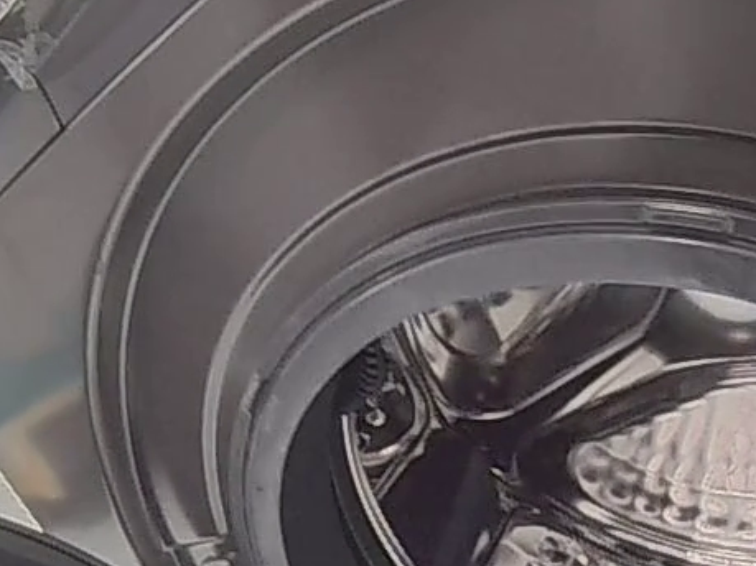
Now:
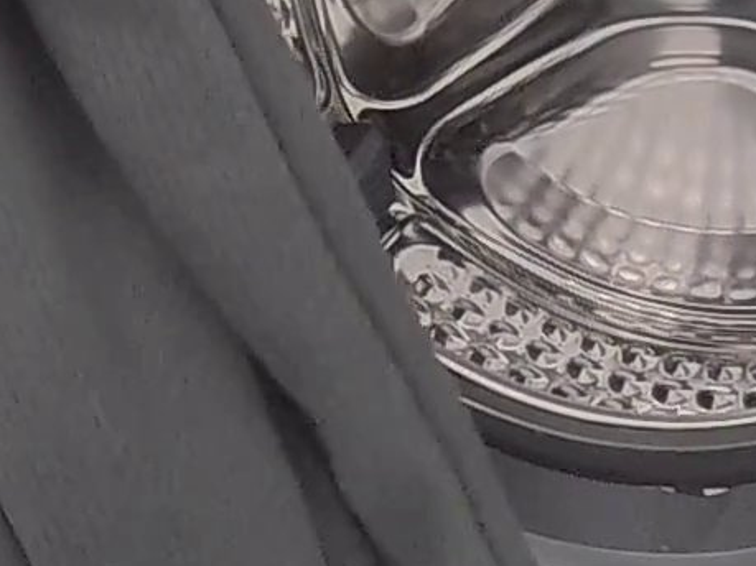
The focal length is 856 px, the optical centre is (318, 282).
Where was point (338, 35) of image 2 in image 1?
[436, 368]
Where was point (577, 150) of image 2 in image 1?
[654, 449]
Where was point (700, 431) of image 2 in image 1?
out of view
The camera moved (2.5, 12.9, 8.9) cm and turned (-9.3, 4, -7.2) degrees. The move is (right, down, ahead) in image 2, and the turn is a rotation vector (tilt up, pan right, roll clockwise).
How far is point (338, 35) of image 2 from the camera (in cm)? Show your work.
Same point in image 1: (436, 368)
Lens distortion: small
Without the rotation = (436, 368) rotated by (9.3, -4, 7.2) degrees = (372, 239)
Parallax in y = 239 - 35 = 204 px
Pixels from centre = 239 - 282 = -43 px
Depth = (focal length · move down - pixels from centre · move ahead) / parallax = (856 · 12.9 - (-43) · 8.9) / 204 = (11042.4 - (-382.7)) / 204 = 11425.1 / 204 = 56.0 cm
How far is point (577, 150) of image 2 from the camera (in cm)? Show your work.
Same point in image 1: (654, 449)
Lens distortion: too large to triangulate
Depth by eye ≈ 50.9 cm
